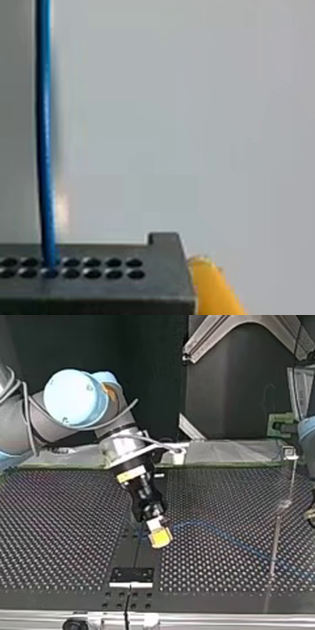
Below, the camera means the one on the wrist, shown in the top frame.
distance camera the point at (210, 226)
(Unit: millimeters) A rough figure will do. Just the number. 333
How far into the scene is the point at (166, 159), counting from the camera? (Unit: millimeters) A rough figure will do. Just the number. 325
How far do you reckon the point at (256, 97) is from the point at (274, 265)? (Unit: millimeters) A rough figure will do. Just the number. 82
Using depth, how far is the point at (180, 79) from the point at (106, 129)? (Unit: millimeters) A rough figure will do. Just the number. 43
